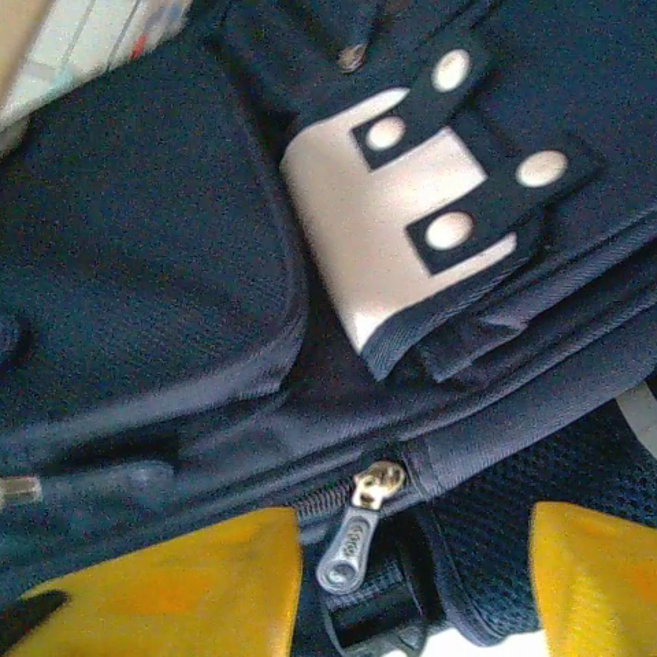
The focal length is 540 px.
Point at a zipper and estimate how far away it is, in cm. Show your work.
Position in the image: (341, 568)
Opposite edges: (330, 593), (387, 461)
Span in the image = √((387 - 330)² + (593 - 461)²) = 144 px
True span ≈ 4.3 cm
Depth = focal length · true span / span in the image = 540 · 4.3 / 144 = 16.1 cm
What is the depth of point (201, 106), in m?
0.236
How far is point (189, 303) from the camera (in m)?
0.166
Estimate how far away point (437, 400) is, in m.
0.158
